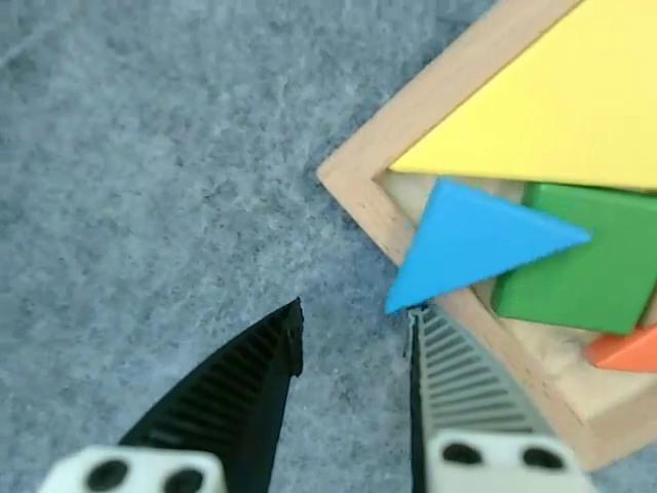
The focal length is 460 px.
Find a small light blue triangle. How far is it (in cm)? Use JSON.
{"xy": [470, 242], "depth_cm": 10.2}
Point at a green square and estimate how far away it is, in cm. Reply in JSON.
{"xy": [591, 278], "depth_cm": 11.2}
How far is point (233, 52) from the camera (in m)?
0.106
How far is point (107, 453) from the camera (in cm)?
7.4
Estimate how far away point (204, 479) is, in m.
0.070
